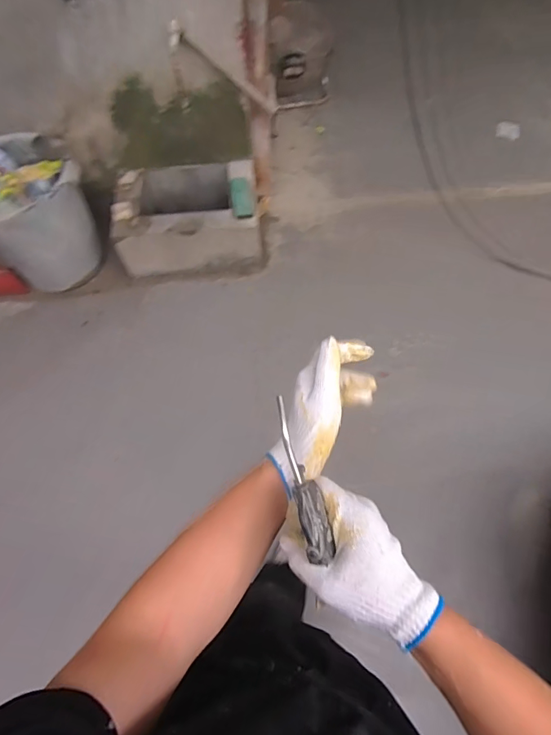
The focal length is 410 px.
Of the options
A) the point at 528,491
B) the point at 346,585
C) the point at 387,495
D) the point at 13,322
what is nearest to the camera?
the point at 346,585

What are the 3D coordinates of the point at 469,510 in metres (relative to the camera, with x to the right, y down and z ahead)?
(0.668, 0.493, 1.397)

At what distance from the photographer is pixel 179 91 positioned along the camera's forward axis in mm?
1401

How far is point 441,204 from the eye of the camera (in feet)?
5.994

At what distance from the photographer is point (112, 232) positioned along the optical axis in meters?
1.588

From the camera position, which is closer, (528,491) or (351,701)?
(351,701)

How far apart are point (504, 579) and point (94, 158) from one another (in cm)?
215.5

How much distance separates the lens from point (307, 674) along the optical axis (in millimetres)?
374

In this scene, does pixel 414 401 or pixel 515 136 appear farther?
pixel 515 136

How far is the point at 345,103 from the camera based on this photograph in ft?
7.309

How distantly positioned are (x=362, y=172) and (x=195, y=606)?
2.131 meters

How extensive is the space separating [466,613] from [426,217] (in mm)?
1591

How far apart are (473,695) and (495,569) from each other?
1178mm

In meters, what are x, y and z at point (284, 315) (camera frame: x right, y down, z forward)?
(0.043, -0.240, 1.892)

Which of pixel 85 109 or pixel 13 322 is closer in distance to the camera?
pixel 85 109

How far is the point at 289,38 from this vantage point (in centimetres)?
213.2

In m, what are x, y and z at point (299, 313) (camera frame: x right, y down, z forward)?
(0.113, -0.254, 1.916)

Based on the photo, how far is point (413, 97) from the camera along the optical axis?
136.5 cm

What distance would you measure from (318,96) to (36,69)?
142.1 centimetres

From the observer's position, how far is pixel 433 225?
6.188 feet

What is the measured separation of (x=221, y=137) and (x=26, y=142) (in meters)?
0.748

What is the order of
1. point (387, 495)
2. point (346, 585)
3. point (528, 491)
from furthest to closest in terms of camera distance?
point (387, 495) → point (528, 491) → point (346, 585)

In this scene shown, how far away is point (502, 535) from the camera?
1316mm
